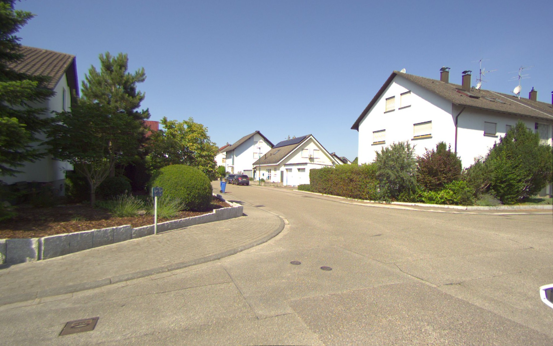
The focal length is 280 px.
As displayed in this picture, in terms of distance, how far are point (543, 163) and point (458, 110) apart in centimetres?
575

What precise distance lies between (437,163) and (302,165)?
1859cm

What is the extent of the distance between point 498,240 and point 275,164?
122 feet

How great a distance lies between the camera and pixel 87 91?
11.2m

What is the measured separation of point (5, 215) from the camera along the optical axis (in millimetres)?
5994

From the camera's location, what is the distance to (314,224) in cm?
901

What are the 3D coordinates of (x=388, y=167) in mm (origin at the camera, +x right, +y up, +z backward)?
(6582, 448, -16929)

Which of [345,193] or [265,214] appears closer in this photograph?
[265,214]

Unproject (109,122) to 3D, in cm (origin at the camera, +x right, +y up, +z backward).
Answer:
(-545, 164, -911)

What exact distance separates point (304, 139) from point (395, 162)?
27387 mm

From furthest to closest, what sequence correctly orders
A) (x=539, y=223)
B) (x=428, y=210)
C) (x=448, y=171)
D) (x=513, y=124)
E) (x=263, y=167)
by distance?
(x=263, y=167)
(x=513, y=124)
(x=448, y=171)
(x=428, y=210)
(x=539, y=223)

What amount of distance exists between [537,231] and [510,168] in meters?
11.1

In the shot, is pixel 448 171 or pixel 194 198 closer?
pixel 194 198

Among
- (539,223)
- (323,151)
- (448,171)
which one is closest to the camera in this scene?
(539,223)

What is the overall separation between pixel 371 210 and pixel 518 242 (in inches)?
239

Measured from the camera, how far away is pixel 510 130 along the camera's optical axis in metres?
19.4

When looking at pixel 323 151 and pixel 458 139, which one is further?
pixel 323 151

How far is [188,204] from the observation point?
29.9 ft

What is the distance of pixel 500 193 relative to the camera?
59.2ft

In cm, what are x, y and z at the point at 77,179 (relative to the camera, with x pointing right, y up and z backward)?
(-764, -16, -1078)

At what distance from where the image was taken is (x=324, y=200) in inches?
673

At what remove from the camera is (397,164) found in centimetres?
1727

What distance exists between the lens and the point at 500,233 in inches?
317
